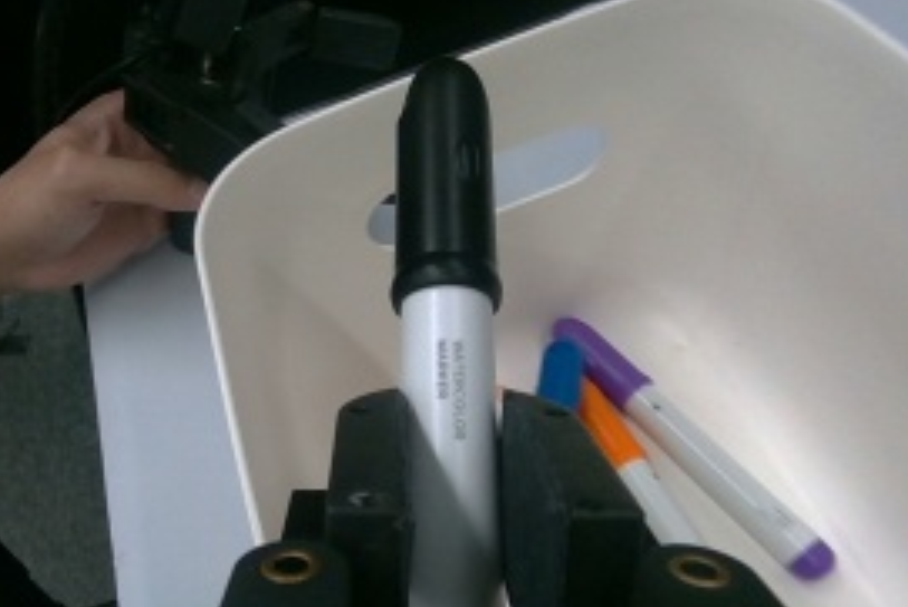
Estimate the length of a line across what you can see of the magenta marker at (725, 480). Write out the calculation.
Actual size ≈ 13.2 cm
Endpoints: (558, 322), (824, 573)
Size in pixels = √((824 − 558)² + (573 − 322)²) = 366 px
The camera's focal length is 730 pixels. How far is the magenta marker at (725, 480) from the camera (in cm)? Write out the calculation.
Depth = focal length × actual size / size in pixels = 730 × 13.2 / 366 = 26.3 cm
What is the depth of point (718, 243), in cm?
27.0
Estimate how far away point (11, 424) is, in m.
1.229
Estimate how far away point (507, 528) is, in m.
0.087
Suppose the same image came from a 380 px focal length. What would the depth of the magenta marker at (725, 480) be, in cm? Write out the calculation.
Depth = focal length × actual size / size in pixels = 380 × 13.2 / 366 = 13.7 cm
